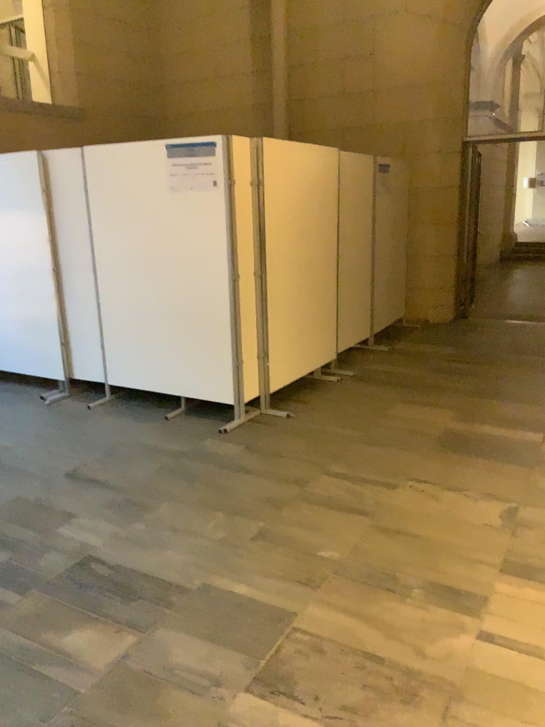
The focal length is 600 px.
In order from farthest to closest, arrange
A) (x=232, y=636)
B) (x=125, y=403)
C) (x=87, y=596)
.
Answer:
1. (x=125, y=403)
2. (x=87, y=596)
3. (x=232, y=636)

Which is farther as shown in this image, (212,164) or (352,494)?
(212,164)

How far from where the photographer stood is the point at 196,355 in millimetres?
4344

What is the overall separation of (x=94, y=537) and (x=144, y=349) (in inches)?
76.8

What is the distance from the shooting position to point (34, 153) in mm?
4711

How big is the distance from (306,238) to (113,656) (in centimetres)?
343

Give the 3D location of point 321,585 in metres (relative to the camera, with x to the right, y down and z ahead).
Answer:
(0.20, 0.92, 2.42)

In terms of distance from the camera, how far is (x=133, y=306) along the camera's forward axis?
14.8 feet

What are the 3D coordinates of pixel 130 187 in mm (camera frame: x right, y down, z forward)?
(-996, -1188, 4262)

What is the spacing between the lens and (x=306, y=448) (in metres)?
3.80

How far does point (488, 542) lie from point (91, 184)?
3.57 meters

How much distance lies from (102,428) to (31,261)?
1648 mm

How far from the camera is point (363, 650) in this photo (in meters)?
2.07

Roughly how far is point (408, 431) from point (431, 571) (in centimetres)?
158

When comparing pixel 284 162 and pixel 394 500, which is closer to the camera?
pixel 394 500

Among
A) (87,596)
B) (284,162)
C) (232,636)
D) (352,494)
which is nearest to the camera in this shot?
(232,636)

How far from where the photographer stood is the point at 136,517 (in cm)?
301

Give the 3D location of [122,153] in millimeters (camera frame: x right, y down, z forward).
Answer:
(-1048, -1418, 4230)

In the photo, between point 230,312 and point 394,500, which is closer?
point 394,500

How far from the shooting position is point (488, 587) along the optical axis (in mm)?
2375

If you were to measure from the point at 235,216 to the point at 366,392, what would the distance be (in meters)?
1.77

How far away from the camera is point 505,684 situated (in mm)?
1906

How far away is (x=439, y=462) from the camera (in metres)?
3.53
